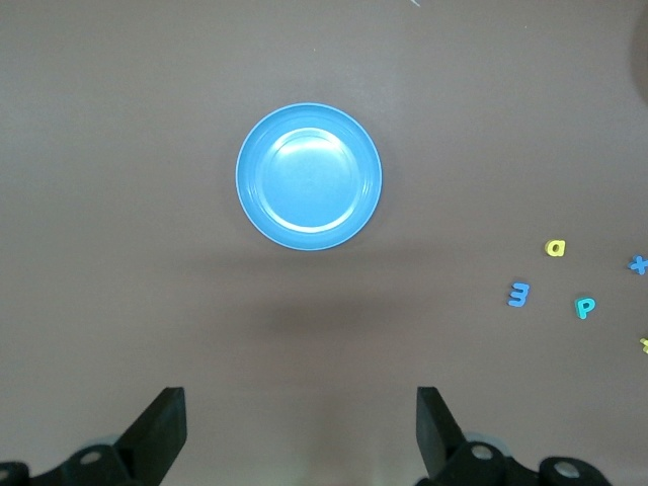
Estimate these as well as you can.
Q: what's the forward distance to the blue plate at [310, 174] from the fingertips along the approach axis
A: 39.6 cm.
